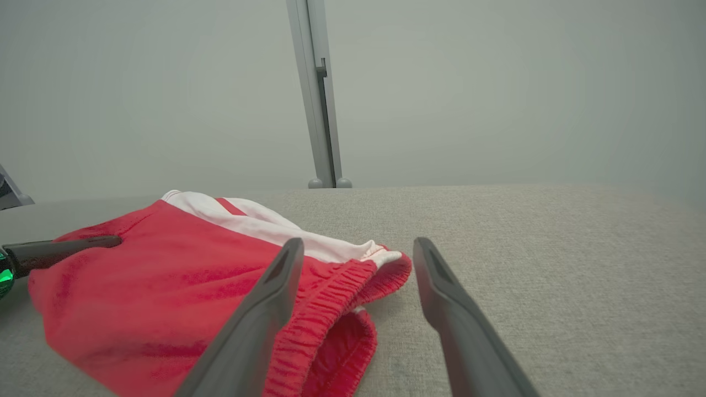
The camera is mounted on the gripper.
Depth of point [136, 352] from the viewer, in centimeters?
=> 15.4 cm
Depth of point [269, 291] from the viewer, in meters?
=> 0.078 m
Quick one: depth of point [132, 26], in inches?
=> 21.7 in
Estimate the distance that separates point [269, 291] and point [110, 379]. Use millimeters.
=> 147 mm
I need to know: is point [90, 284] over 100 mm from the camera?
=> yes
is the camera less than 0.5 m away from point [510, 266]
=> yes
